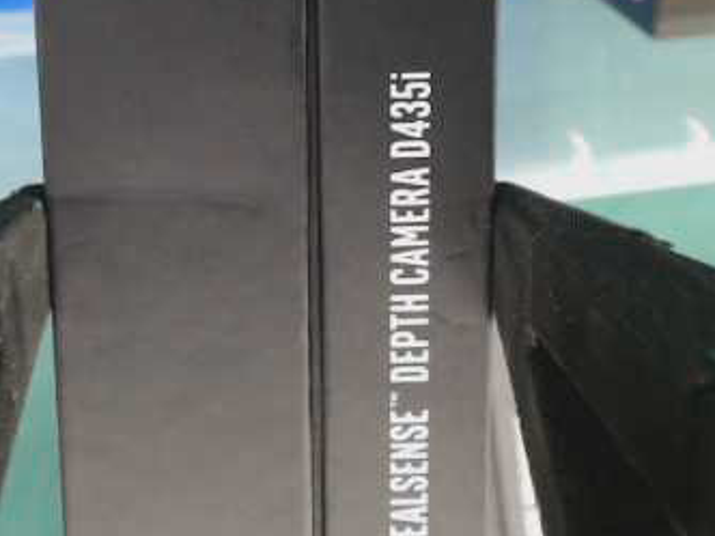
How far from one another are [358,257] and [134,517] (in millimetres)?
42

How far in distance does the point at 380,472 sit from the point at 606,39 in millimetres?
253

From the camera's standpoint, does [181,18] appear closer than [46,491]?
Yes

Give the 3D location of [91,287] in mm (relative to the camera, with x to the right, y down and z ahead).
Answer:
(-31, 2, 159)

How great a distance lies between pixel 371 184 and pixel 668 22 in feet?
0.793

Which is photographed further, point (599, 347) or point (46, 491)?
point (46, 491)

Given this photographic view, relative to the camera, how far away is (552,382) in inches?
5.68

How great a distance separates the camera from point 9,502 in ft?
1.742

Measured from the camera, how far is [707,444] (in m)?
0.103

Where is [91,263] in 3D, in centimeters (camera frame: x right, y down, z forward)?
(-3.1, 0.0, 15.9)

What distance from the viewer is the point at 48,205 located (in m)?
0.156

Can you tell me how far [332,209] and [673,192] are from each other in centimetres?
39.9

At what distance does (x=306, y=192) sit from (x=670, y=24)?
24.5cm

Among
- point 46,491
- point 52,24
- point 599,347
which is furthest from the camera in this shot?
point 46,491

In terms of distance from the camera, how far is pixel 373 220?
0.160 meters

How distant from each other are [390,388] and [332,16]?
0.148 feet

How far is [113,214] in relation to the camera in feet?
0.515

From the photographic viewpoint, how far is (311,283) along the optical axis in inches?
6.37

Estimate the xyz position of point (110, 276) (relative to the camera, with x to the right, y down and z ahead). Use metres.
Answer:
(-0.029, 0.001, 0.159)

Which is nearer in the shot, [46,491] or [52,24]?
[52,24]

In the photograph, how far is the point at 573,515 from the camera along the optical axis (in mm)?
137

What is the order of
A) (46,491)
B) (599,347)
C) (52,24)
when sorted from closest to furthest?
1. (599,347)
2. (52,24)
3. (46,491)

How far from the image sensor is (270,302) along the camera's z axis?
162mm
